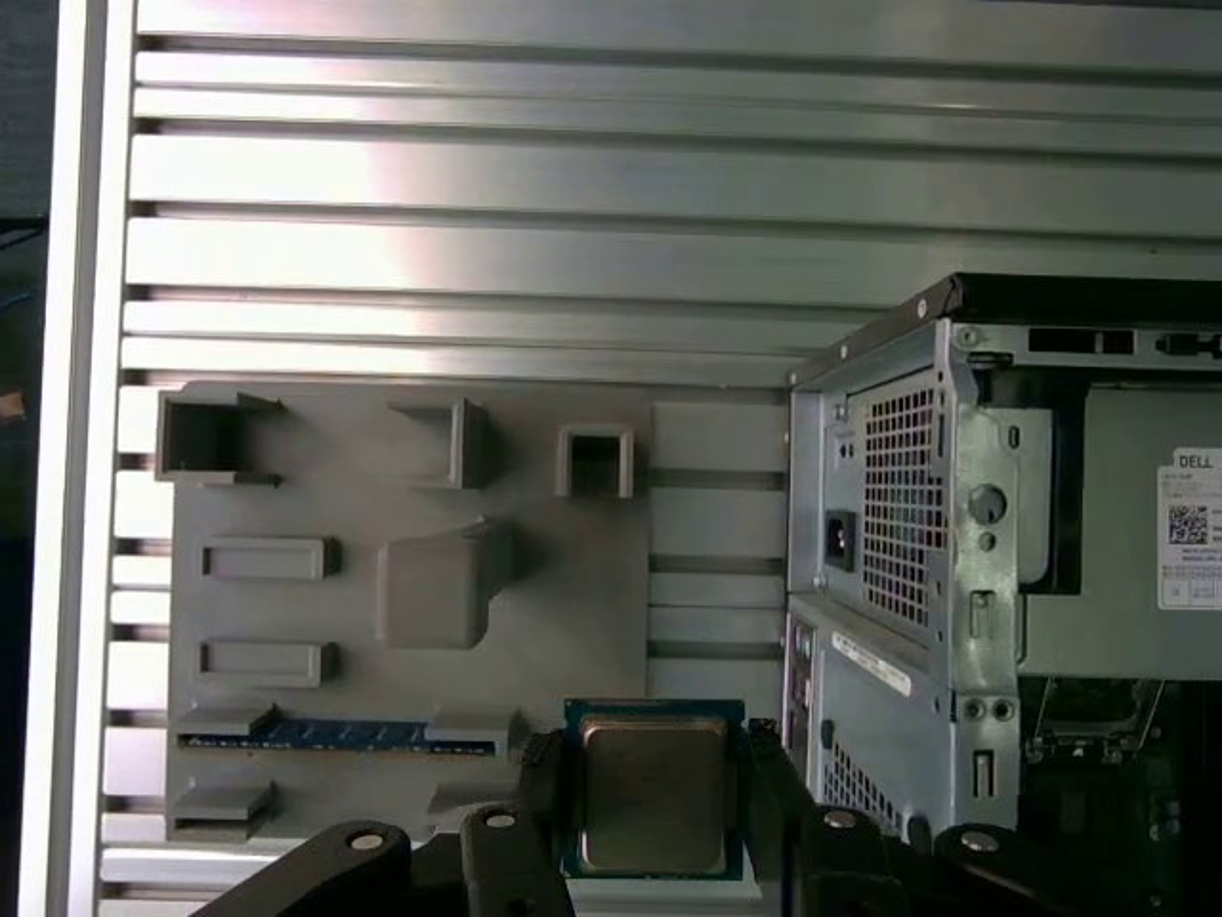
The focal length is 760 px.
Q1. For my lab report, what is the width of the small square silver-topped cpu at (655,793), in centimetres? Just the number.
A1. 2.9

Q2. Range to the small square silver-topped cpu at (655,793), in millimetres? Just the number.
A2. 150

